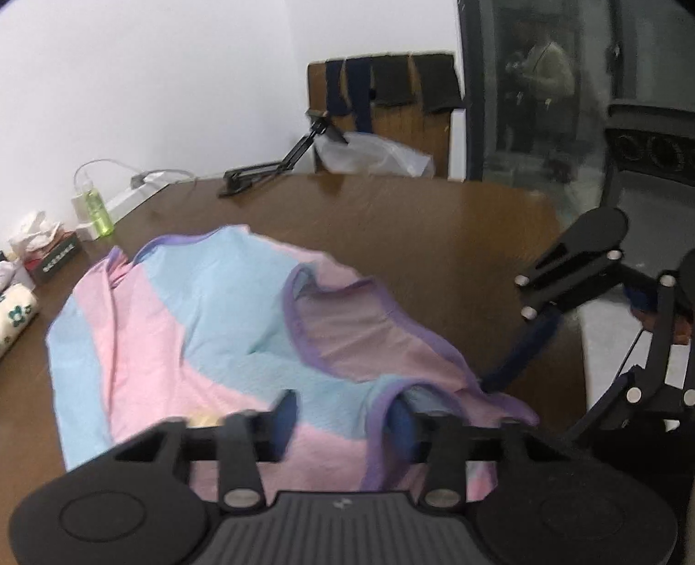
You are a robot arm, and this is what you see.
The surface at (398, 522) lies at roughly five centimetres from the camera.
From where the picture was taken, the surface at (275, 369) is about twenty centimetres away.
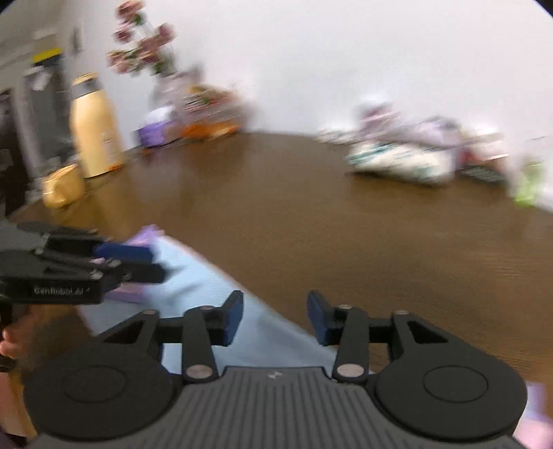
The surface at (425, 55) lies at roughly thirty-nine centimetres from the camera.
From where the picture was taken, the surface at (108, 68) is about one hundred eighteen centimetres away.
